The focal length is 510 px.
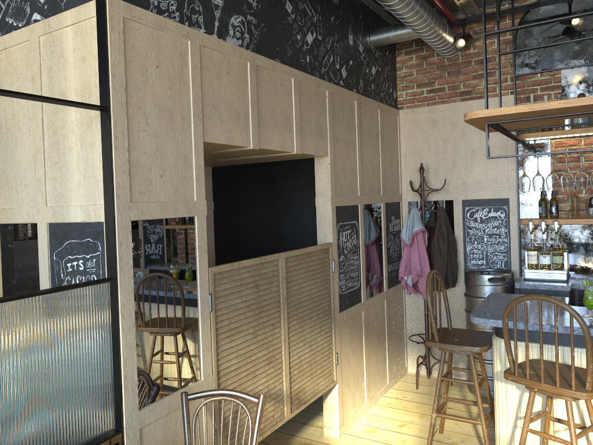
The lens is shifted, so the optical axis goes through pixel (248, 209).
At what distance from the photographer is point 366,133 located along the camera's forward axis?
4189mm

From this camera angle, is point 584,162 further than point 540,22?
Yes

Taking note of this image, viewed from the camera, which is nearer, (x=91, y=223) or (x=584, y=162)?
(x=91, y=223)

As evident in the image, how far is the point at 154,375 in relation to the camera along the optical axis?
215 cm

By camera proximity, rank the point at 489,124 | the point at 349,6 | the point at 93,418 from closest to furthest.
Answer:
the point at 93,418 < the point at 489,124 < the point at 349,6

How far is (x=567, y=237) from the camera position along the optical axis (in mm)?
4161

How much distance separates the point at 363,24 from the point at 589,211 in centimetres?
231

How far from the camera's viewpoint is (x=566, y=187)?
2932 millimetres

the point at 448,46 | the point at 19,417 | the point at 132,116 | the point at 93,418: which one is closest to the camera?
the point at 19,417

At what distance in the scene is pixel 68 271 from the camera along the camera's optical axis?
7.14ft

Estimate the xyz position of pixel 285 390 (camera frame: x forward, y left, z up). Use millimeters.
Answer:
(3010, -222, -1066)

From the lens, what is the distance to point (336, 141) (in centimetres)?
370

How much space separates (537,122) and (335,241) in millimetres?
1498

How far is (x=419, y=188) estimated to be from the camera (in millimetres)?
4540

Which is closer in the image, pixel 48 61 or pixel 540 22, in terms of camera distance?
pixel 48 61

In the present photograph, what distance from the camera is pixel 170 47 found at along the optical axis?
7.45 ft

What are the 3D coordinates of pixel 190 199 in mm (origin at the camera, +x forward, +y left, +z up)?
(2362, 265, 48)

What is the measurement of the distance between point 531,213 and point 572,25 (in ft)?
4.89

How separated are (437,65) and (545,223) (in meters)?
1.70

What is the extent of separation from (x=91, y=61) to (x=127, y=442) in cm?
152

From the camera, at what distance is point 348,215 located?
386 cm

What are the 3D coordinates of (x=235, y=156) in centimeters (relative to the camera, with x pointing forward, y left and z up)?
(332, 8, 34)

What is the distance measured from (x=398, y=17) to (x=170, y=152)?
86.5 inches
